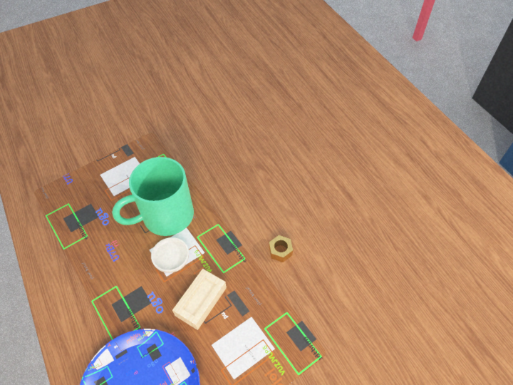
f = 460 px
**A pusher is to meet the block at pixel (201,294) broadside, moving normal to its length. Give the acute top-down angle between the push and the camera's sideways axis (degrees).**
32

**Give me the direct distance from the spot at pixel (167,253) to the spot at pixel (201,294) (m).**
0.094

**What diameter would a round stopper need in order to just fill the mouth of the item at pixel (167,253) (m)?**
0.051

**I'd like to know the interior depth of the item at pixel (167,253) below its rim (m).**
0.007

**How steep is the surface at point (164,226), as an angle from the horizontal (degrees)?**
90

